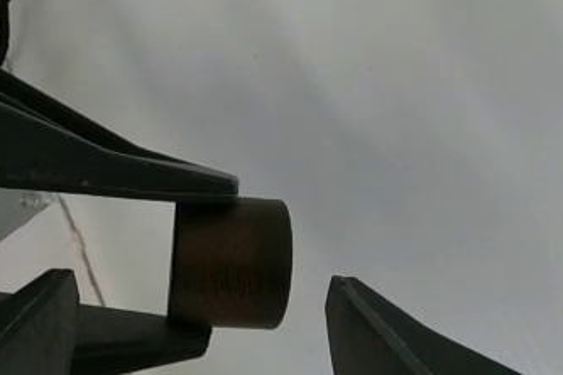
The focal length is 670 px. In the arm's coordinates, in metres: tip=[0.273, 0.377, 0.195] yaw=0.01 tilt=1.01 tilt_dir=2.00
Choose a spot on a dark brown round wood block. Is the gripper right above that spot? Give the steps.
Dark brown round wood block: pixel (232, 266)
Spot straight below the gripper: (237, 282)
Error right in the image ≈ -0.001 m
Error up in the image ≈ 0.004 m
Image right, in the arm's axes = (cos(yaw), sin(yaw)) = (cos(0.01), sin(0.01)) = (1.000, 0.010)
Image up, in the arm's axes = (-sin(yaw), cos(yaw)) = (-0.010, 1.000)
Move = error right × image right + error up × image up = -0.001 × (1.000, 0.010) + 0.004 × (-0.010, 1.000) = (-0.001, 0.004) m
New position = tip + move = (0.273, 0.377) + (-0.001, 0.004) = (0.272, 0.381) m
Length of the move = √((-0.001)² + 0.004²) = 0.004 m
Lined up (within 0.02 m)? 0.004 < 0.02, so yes
